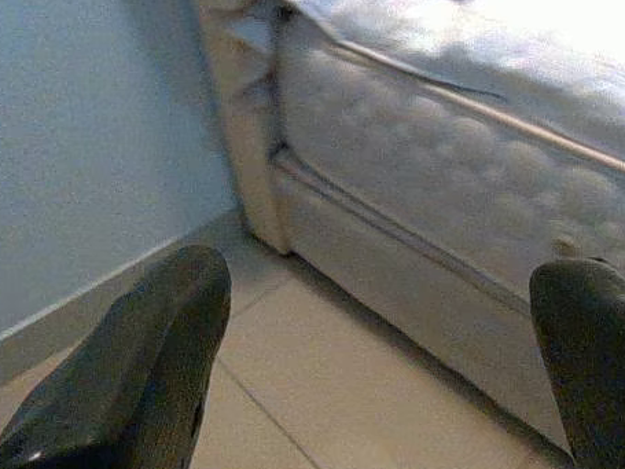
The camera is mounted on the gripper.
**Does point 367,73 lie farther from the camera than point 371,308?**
No.

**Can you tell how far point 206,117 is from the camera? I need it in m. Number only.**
1.039

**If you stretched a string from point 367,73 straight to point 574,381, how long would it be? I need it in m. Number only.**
0.656

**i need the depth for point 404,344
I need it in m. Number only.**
0.943

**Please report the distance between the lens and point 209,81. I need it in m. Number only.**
1.002

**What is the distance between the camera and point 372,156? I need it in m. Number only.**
0.764

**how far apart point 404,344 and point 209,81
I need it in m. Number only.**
0.573

